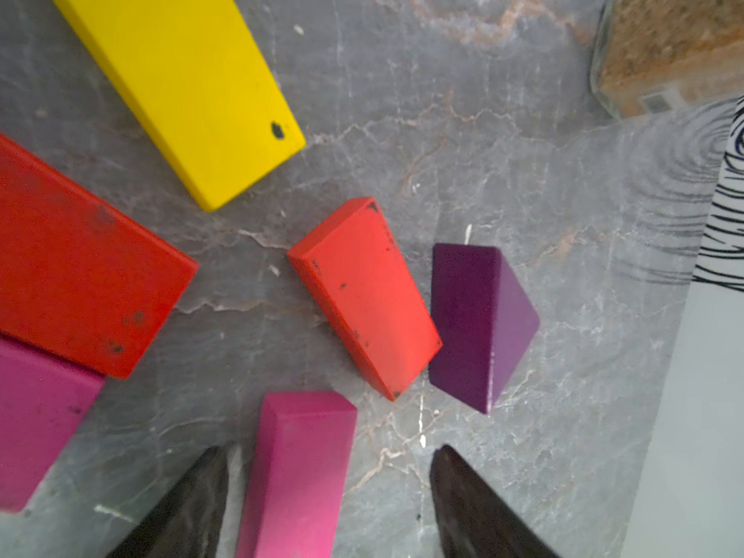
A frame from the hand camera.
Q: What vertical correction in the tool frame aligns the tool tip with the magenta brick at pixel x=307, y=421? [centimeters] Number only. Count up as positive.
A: 1.1
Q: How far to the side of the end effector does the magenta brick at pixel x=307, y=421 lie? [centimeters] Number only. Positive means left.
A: 0.6
